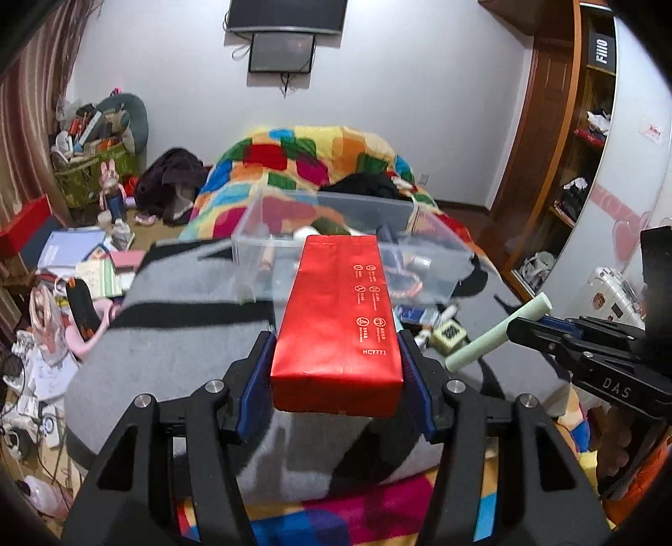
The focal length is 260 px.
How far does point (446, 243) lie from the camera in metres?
0.32

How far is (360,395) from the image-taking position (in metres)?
0.09

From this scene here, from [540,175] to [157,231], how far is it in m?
2.56

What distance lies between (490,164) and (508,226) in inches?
24.83

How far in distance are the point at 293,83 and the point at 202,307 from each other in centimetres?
169.9

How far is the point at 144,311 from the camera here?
0.21m

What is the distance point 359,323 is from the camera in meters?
0.11

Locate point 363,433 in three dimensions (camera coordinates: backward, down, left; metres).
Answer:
(-0.159, 0.117, -0.020)

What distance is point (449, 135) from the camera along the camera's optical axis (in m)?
1.80

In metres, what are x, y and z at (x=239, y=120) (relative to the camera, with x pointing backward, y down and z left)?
(-1.447, -1.017, 0.658)

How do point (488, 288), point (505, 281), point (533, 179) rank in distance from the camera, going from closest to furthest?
1. point (488, 288)
2. point (505, 281)
3. point (533, 179)

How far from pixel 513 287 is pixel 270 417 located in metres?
1.70

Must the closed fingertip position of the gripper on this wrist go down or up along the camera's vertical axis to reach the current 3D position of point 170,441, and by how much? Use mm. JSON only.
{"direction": "down", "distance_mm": 21}

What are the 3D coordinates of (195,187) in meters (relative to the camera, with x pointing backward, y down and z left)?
(-0.835, -0.313, 0.531)

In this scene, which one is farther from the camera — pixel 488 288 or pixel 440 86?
pixel 440 86

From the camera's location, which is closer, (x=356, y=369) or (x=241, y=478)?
(x=356, y=369)

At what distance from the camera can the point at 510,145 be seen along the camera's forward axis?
1.84m

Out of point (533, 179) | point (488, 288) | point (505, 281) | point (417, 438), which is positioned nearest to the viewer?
point (417, 438)

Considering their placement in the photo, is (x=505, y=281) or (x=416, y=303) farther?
(x=505, y=281)

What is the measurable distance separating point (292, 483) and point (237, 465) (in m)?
0.04

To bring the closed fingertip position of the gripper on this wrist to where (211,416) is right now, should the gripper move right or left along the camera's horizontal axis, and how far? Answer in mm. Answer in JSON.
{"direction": "left", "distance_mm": 35}

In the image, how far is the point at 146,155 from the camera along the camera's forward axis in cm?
137.0

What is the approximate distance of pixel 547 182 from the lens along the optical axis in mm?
1014

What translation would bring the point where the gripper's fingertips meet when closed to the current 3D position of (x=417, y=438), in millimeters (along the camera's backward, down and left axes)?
(-27, 91, -61)

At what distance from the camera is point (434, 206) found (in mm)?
894

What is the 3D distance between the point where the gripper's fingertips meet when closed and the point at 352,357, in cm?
3.5

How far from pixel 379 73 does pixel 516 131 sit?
1423 mm
